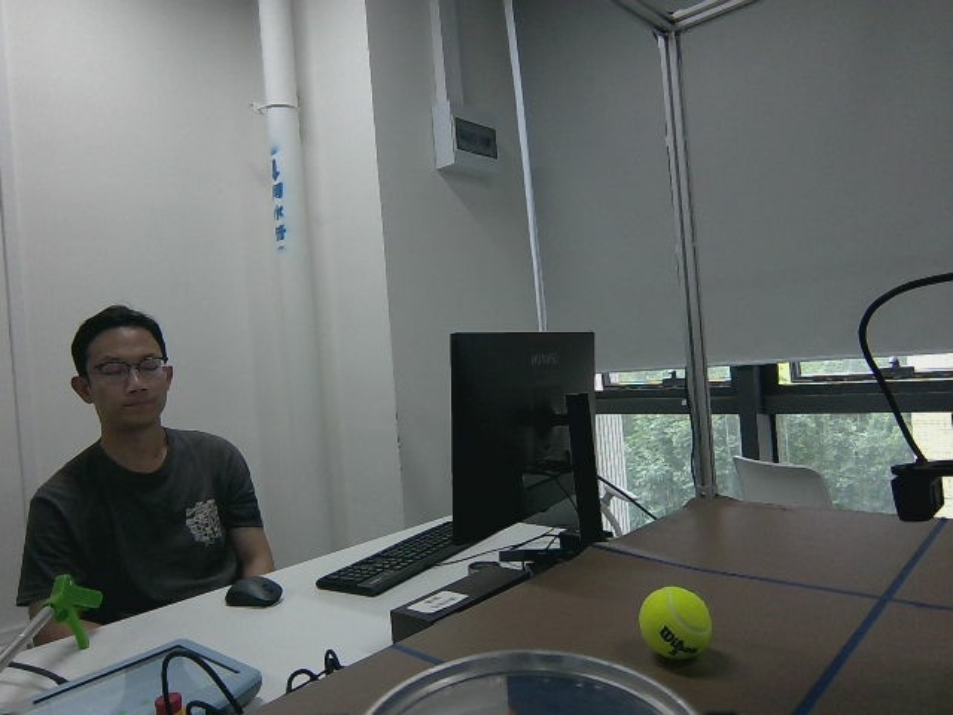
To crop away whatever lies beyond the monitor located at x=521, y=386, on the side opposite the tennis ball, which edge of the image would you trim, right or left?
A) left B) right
A
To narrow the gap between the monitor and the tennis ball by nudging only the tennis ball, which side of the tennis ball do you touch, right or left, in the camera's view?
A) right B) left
A
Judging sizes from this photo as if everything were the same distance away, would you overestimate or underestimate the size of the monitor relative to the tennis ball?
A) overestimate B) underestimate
B
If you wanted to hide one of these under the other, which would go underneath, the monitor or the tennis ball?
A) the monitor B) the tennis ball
B
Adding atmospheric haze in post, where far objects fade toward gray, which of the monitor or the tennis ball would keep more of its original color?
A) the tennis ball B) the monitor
A
